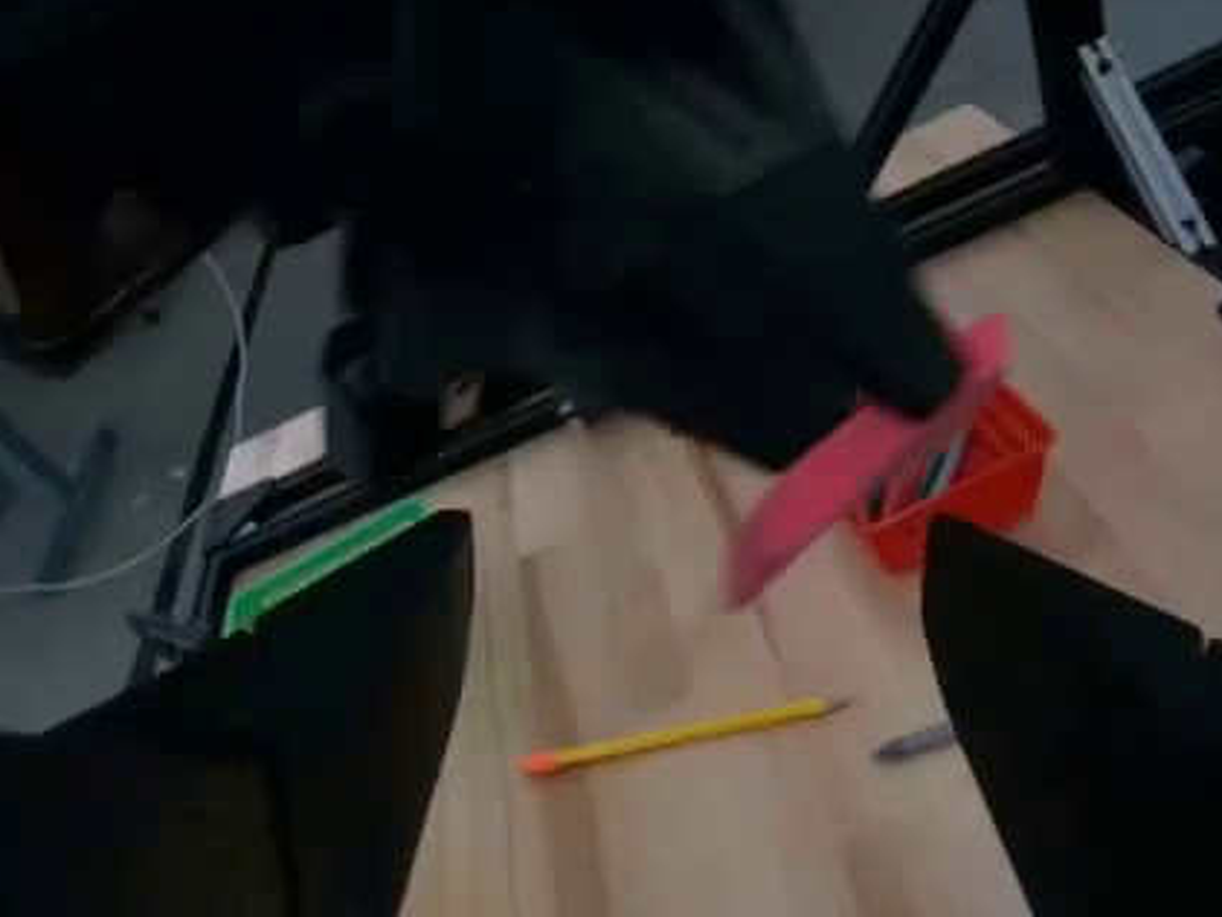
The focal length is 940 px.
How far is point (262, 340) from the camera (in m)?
3.141
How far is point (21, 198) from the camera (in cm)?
11.0
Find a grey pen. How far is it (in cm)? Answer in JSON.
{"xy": [930, 741], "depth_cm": 43.3}
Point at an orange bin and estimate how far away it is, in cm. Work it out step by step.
Pixel: (988, 497)
Opposite edges: (882, 561), (1047, 423)
Span in pixels = sqrt((1047 - 882)^2 + (561 - 423)^2) = 215 px
Physical span ≈ 10.8 cm
Distance = focal length * physical span / span in pixels = 940 * 10.8 / 215 = 47.2 cm
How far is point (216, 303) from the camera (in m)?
3.583
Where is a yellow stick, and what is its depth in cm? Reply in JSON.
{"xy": [544, 761], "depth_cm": 50.4}
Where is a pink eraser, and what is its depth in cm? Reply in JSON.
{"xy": [878, 439], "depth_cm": 11.6}
